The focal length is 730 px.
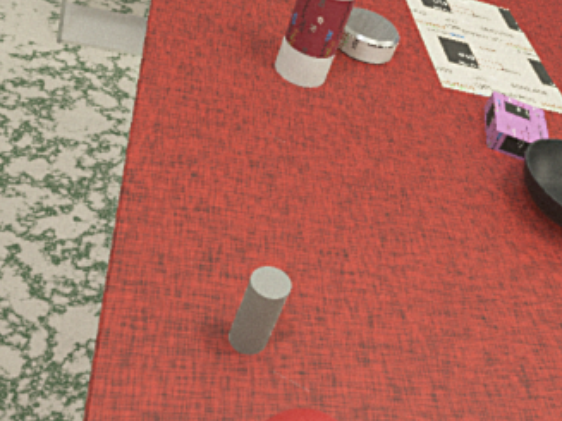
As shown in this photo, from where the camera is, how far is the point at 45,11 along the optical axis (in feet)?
7.94

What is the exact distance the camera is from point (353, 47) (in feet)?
2.93

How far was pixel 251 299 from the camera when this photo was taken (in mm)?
516

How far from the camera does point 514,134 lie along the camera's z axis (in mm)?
834

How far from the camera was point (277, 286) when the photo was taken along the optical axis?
1.698 ft

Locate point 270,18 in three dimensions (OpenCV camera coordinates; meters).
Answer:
(-0.012, -0.243, 0.922)

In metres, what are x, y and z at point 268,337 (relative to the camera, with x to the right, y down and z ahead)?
(-0.007, 0.092, 0.549)

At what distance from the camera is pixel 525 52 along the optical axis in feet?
3.55

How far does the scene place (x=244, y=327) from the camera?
1.750ft

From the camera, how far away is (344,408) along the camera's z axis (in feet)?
1.77

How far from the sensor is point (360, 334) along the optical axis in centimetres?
59.2
